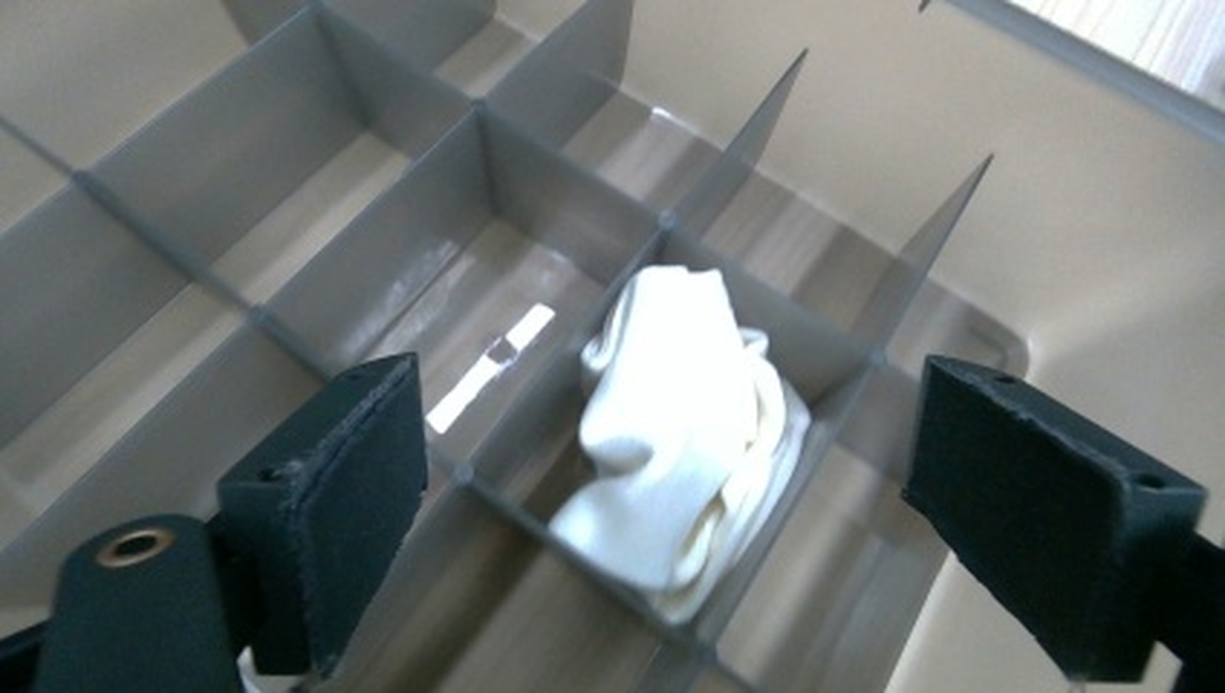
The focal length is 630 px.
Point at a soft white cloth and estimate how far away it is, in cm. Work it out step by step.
Position in the image: (694, 420)
Endpoints: (592, 557), (744, 329)
Apparent size = √((744 − 592)² + (557 − 329)²) = 274 px
True size ≈ 6.5 cm
Distance = focal length × true size ÷ apparent size = 630 × 6.5 ÷ 274 = 14.9 cm
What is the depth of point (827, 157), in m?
0.201
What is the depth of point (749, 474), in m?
0.143
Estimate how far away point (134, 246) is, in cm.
16.9
